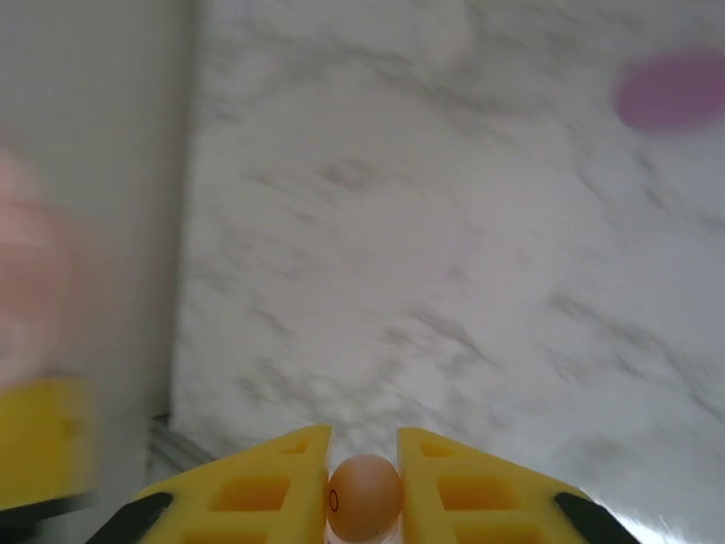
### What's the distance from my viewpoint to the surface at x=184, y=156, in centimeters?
71.8

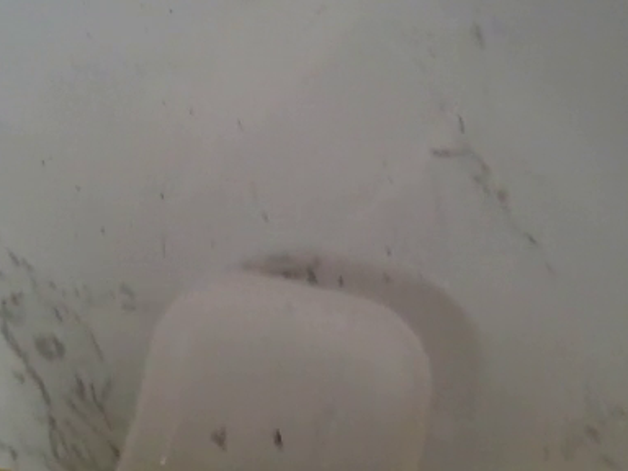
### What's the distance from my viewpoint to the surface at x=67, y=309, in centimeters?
11.4

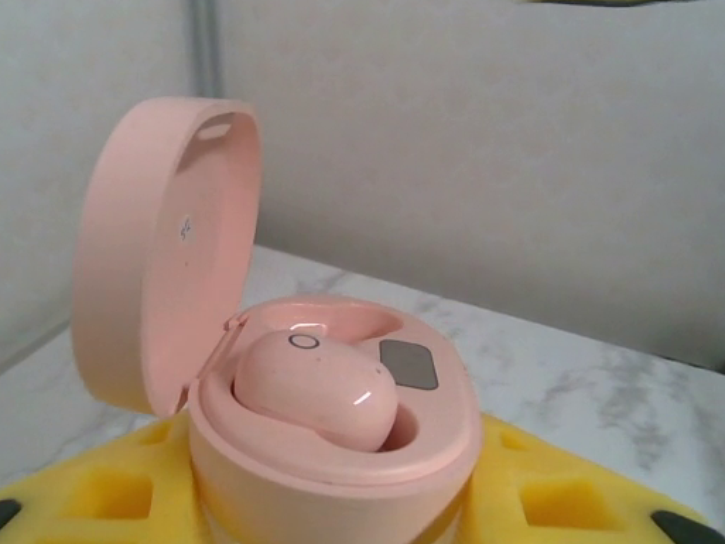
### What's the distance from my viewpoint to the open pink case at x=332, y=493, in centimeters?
5.6

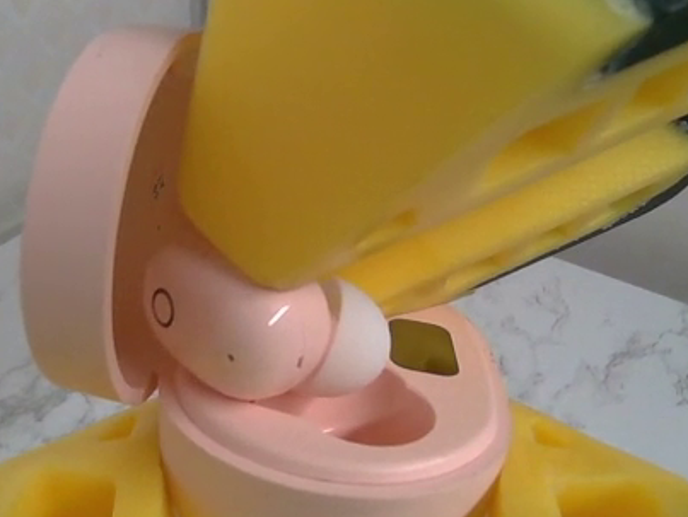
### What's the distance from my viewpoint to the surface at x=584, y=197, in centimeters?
8.1

